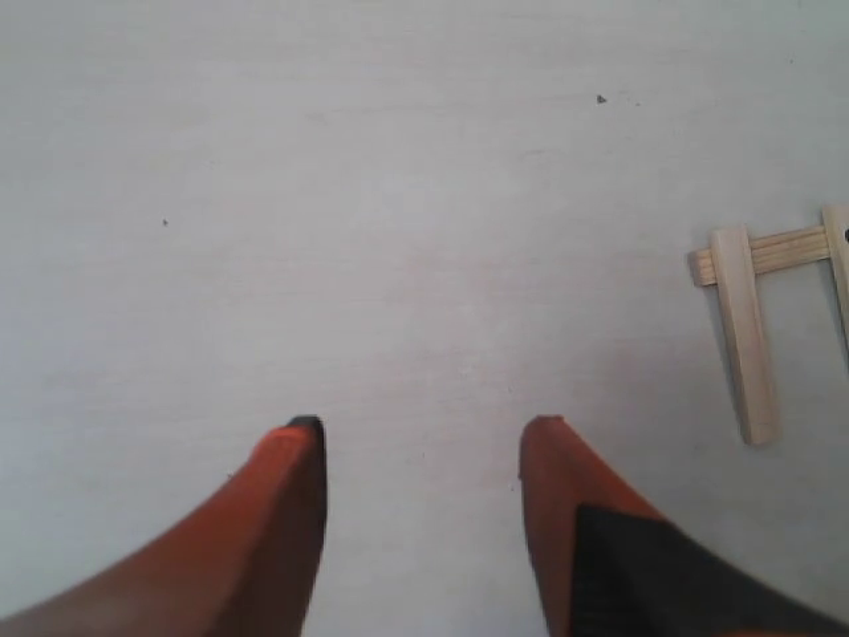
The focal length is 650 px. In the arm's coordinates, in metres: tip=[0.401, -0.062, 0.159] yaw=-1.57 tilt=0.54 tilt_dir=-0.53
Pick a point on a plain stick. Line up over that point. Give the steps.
Plain stick: pixel (744, 333)
Spot straight below the gripper: (312, 401)
Gap right in the image ~ 0.213 m
Gap up in the image ~ 0.031 m
Image right, in the arm's axes = (cos(yaw), sin(yaw)) = (cos(-1.57), sin(-1.57)) = (0.001, -1.000)
Image up, in the arm's axes = (-sin(yaw), cos(yaw)) = (1.000, 0.001)
Move = gap right * image right + gap up * image up = 0.213 * (0.001, -1.000) + 0.031 * (1.000, 0.001) = (0.031, -0.213) m
Goal = tip + move = (0.401, -0.062) + (0.031, -0.213) = (0.432, -0.275) m
Distance to move = sqrt(0.031**2 + (-0.213)**2) = 0.215 m
Lined up already (within 0.02 m)? 0.215 >= 0.02, so no
